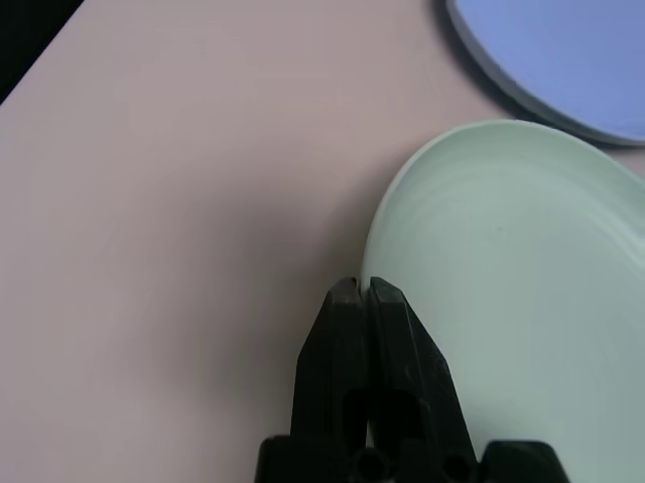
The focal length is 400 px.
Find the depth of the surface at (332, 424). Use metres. 0.069 m
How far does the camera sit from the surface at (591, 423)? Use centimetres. 15.6 cm
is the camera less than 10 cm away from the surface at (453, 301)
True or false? false
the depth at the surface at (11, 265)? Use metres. 0.166 m
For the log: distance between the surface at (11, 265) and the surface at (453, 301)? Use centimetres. 18.6 cm
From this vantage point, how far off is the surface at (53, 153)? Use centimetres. 18.2 cm
